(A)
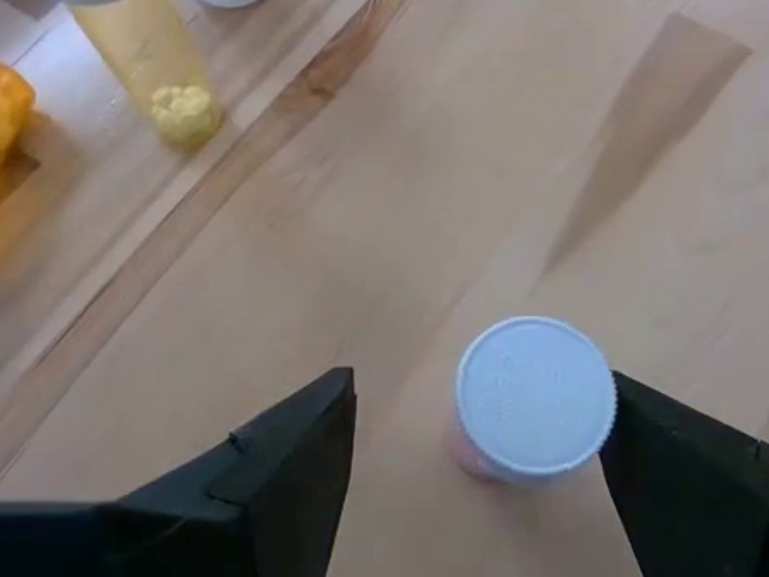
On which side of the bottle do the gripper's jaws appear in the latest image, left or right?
right
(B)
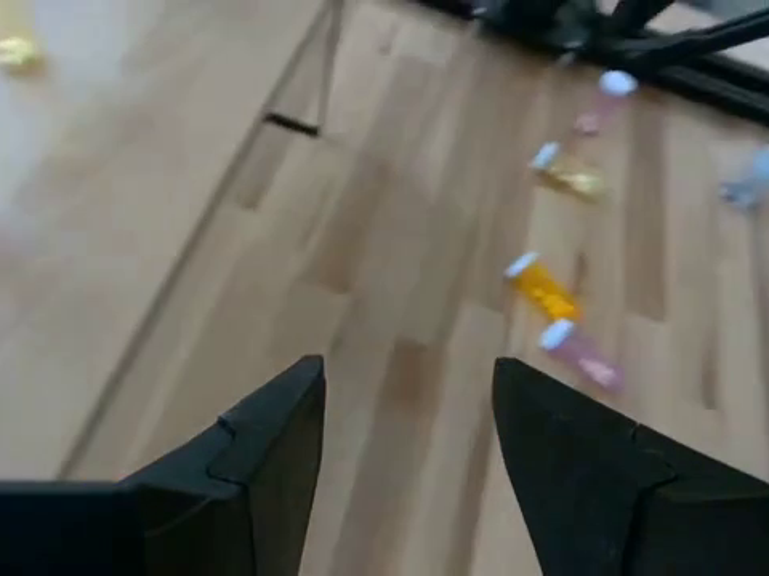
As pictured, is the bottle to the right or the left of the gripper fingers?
right
